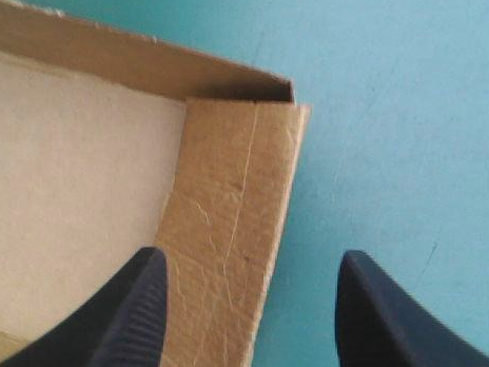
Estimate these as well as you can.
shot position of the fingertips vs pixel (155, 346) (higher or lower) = Higher.
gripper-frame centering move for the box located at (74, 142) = Left by 111 mm, down by 40 mm.
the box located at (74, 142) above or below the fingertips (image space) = Above.
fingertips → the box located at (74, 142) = 239 mm.
